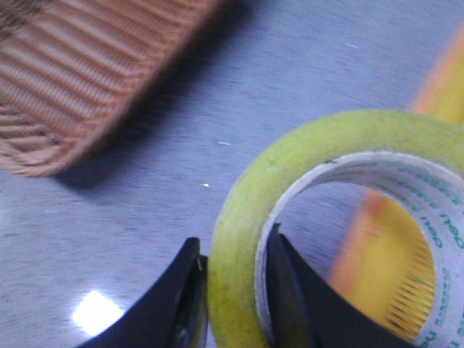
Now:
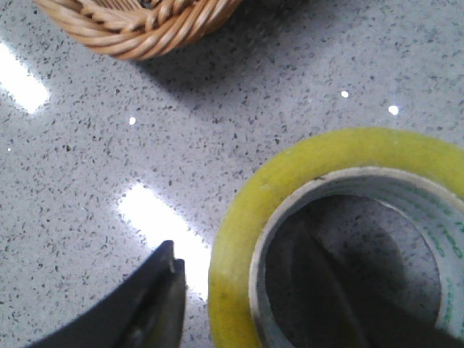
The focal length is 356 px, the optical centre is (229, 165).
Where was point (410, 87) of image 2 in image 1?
[200, 173]
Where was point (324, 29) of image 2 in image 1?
[154, 147]
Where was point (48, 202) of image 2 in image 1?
out of view
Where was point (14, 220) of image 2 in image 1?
out of view
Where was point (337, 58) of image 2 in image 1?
[161, 162]
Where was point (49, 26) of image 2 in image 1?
out of view
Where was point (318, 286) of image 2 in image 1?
on the gripper
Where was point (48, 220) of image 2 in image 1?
out of view
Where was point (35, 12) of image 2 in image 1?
out of view
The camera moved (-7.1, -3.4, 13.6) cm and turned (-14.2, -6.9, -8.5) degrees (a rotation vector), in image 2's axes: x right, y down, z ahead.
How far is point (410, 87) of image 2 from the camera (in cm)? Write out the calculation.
Same point in image 1: (200, 173)
Lens distortion: small
Corrected for the turn = (200, 173) rotated by (14.2, 6.9, 8.5) degrees = (249, 82)
Parallax in x = 249 - 410 = -161 px
Pixels from centre = 249 - 229 = 20 px
Depth = (focal length × move right - pixels from centre × move ahead) / parallax = (356 × (-7.1) - 20 × 13.6) / (-161) = (-2527.6 - 272) / (-161) = -2799.6 / (-161) = 17.4 cm
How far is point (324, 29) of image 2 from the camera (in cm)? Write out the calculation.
Same point in image 1: (154, 147)
Lens distortion: small
Corrected for the turn = (154, 147) rotated by (14.2, 6.9, 8.5) degrees = (206, 49)
Parallax in x = 206 - 324 = -118 px
Pixels from centre = 206 - 229 = -23 px
Depth = (focal length × move right - pixels from centre × move ahead) / parallax = (356 × (-7.1) - (-23) × 13.6) / (-118) = (-2527.6 - (-312.8)) / (-118) = -2214.8 / (-118) = 18.8 cm
